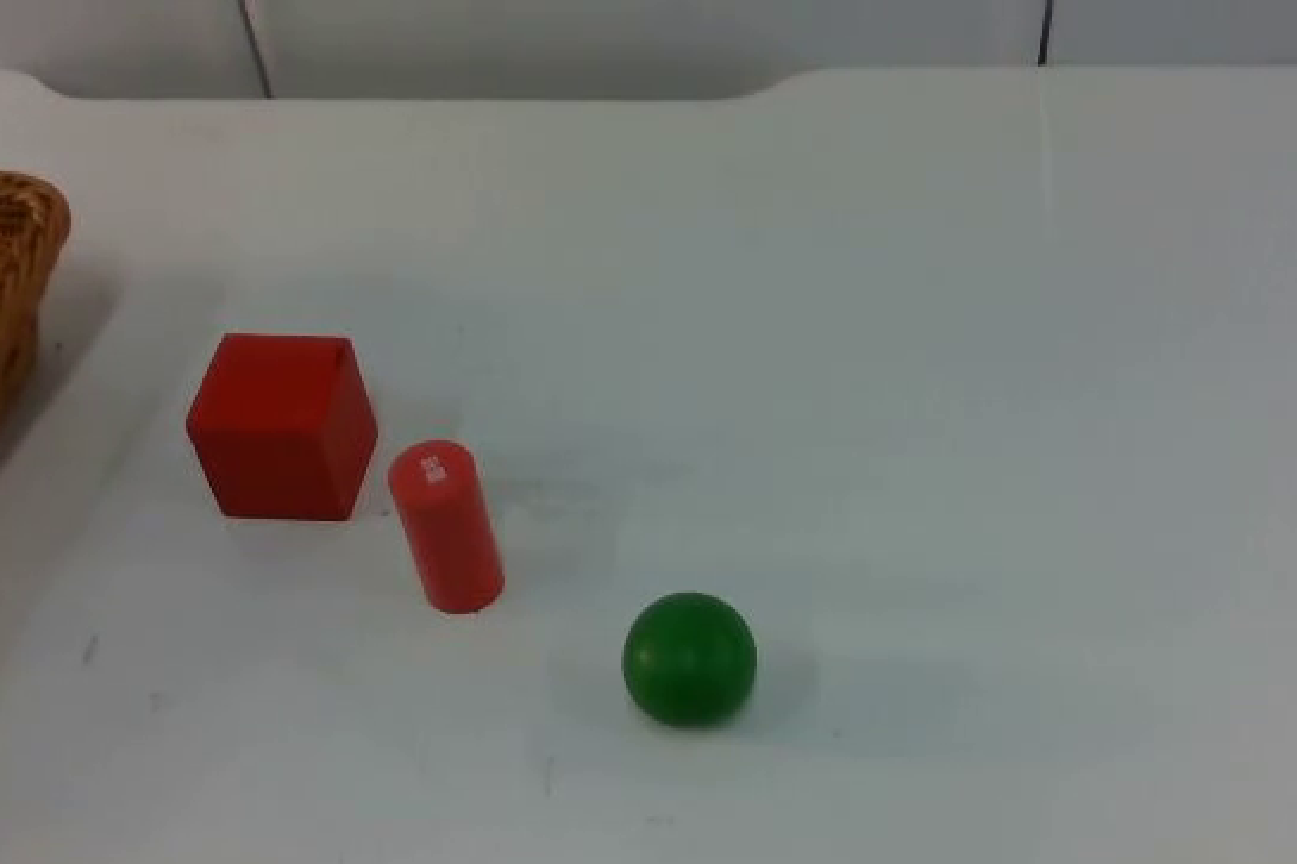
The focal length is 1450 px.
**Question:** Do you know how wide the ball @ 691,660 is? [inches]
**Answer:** 1.7 inches

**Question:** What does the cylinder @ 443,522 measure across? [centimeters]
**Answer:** 2.9 centimeters

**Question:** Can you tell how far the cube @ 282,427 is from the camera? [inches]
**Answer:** 20.0 inches

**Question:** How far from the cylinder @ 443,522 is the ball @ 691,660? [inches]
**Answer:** 3.8 inches

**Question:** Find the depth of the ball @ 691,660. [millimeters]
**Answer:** 454 millimeters

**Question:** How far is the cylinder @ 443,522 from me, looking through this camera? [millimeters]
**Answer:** 478 millimeters

